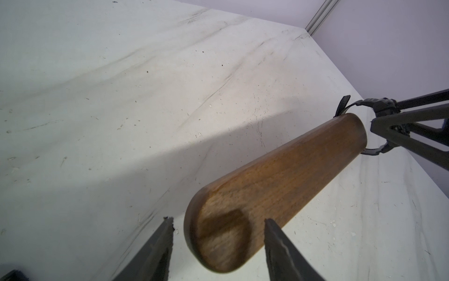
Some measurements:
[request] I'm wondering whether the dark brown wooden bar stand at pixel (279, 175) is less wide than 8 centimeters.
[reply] yes
